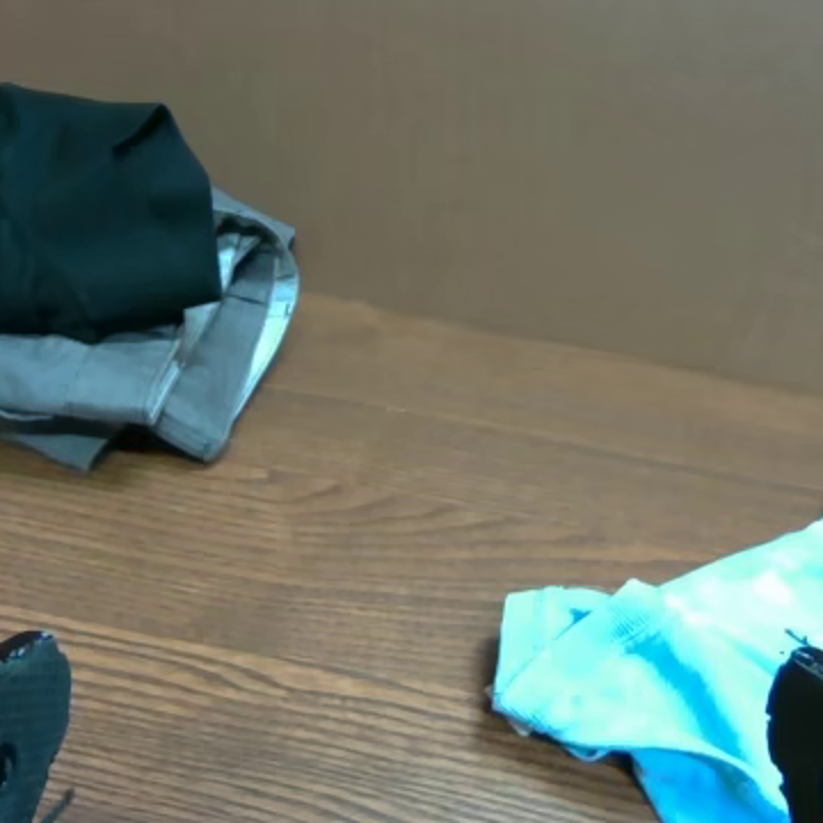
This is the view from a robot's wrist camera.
What's the left-right separation from the fingertips to the grey garment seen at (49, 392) in millimetres? Just the number. Count right as positive.
-172
What's the left-right separation from the fingertips to the blue cloth seen at (638, 666) in millimetres? Just the number. Count right as positive.
84
how far forward must the claw go to be level with the grey garment
I need it in millimetres. Just the number.
237
How far must you still advance to be level with the blue cloth seen at (638, 666) in millimetres? Just the number.
145
